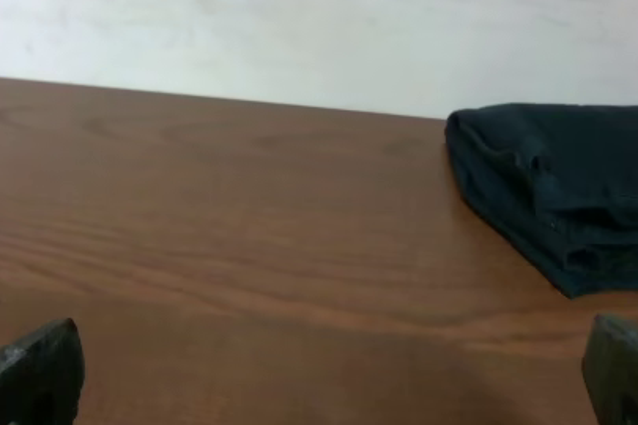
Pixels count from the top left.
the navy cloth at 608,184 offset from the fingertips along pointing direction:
0.32 m.
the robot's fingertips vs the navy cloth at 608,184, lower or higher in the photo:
Lower.
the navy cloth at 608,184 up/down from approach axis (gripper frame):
0.12 m down.
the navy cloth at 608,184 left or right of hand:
Right.
